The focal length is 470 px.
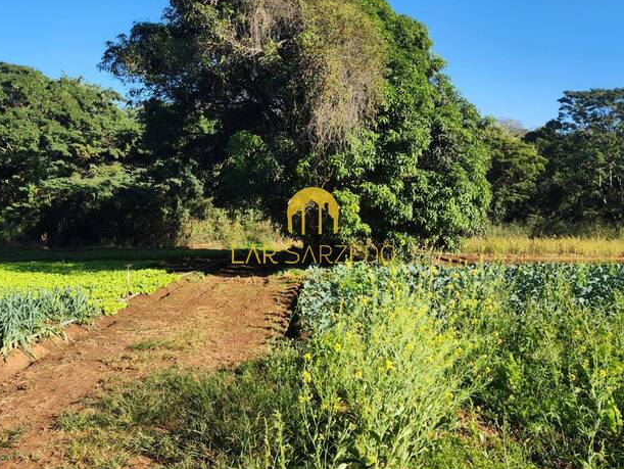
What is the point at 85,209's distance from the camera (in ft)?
63.2

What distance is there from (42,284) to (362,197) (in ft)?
21.0

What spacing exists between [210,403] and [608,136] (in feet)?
81.7

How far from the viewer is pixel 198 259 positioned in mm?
14982

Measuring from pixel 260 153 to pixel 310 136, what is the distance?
1.12 meters

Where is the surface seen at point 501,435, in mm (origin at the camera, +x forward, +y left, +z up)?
(3202, -1289, -1365)

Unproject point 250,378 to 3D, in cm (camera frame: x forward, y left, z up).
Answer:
(389, 50, -118)

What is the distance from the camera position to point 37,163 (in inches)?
745

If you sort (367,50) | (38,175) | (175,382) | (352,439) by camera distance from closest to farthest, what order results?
(352,439), (175,382), (367,50), (38,175)

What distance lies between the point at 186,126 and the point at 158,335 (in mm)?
7929

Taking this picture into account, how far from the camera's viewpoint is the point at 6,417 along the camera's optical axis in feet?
12.2

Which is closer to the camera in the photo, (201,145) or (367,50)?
(367,50)

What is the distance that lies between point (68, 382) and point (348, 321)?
269cm

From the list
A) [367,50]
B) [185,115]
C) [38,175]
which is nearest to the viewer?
[367,50]

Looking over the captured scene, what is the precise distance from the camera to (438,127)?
36.8ft

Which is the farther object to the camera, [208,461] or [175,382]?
[175,382]

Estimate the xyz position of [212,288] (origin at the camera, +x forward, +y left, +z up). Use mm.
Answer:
(9352, 1959, -1071)

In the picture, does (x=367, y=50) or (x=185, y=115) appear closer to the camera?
(x=367, y=50)

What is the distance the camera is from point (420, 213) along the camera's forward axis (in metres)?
10.6

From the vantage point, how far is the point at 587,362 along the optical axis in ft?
10.4

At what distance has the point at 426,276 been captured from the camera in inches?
249

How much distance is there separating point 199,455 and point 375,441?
1.17m

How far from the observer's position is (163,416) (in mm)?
3419
